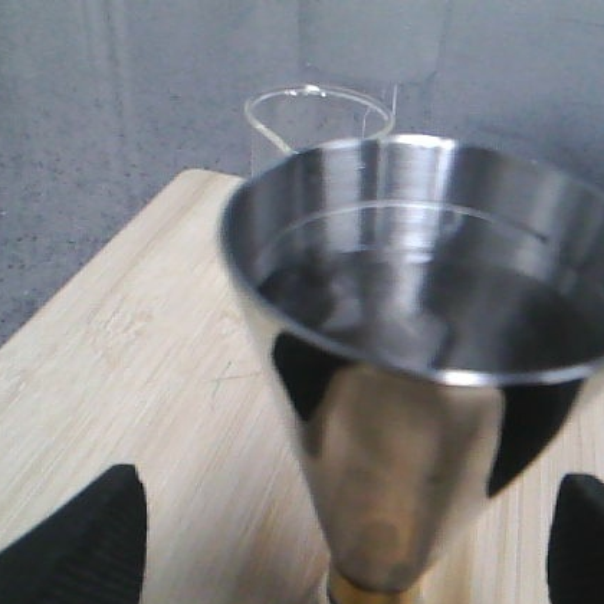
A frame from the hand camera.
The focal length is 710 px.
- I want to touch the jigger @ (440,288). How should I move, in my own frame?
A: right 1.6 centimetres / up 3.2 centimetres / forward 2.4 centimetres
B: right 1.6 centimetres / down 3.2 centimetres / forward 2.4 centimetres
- A: right 1.6 centimetres / up 3.2 centimetres / forward 2.4 centimetres
